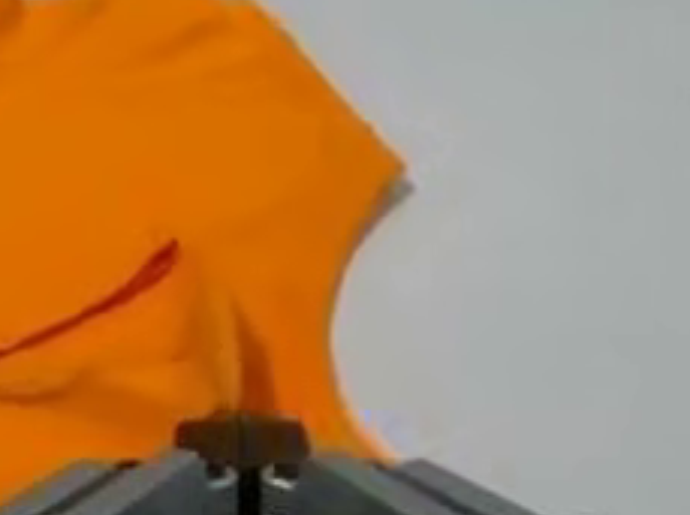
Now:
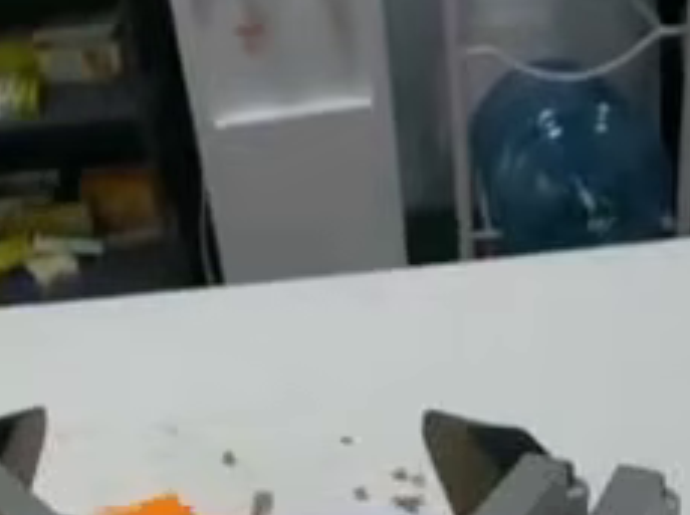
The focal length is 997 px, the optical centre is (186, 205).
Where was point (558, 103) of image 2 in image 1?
out of view
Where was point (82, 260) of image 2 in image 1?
hidden
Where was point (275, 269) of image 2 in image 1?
hidden
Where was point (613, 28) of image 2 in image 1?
out of view
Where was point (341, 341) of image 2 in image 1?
out of view
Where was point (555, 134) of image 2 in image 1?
out of view
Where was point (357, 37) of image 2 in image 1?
out of view
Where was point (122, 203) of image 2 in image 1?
hidden
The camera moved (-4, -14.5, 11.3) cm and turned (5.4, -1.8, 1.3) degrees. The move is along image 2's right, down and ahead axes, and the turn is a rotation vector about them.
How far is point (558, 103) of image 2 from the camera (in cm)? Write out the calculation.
In image 1: out of view, so can't triangulate
Depth by eye ≈ 156.1 cm
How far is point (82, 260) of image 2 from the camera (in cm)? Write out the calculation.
In image 1: hidden, so can't triangulate
Depth by eye ≈ 184.7 cm
